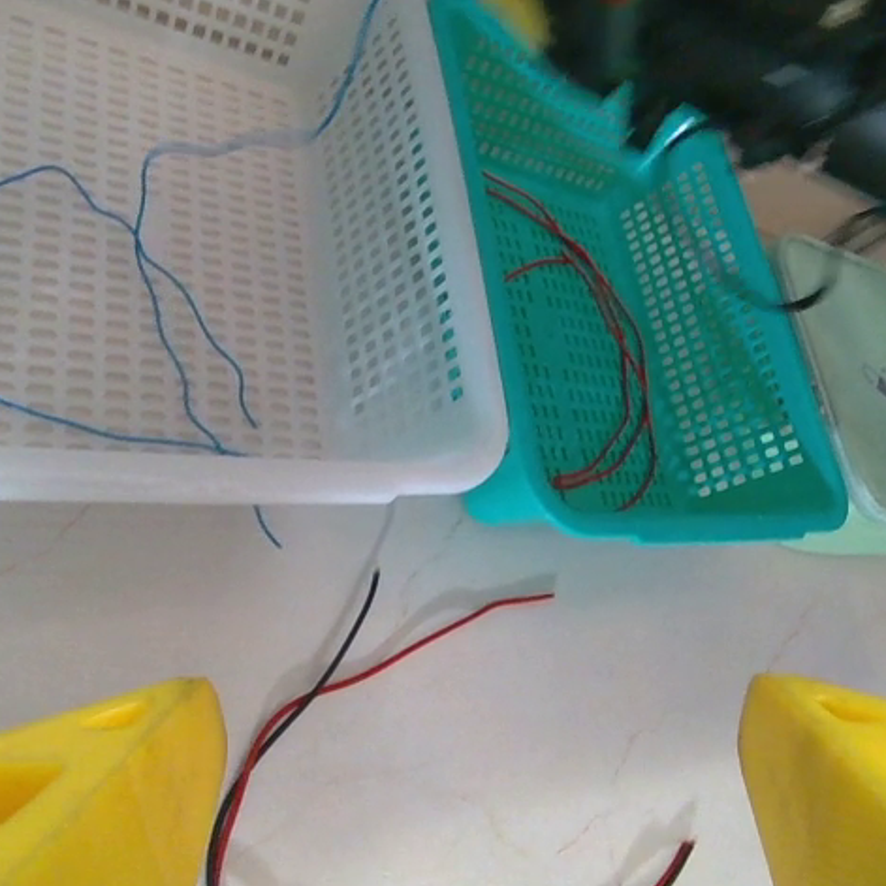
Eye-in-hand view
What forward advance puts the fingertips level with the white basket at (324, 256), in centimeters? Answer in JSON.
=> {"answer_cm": 37.1}
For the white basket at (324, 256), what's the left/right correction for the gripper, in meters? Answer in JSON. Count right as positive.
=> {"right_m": -0.090}
